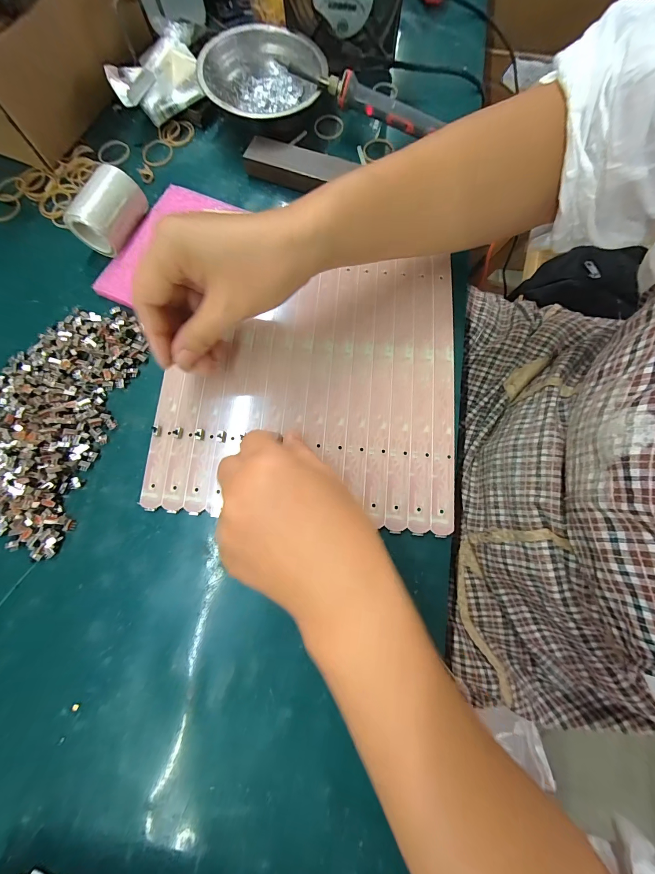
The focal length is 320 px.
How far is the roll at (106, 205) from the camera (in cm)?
29.7
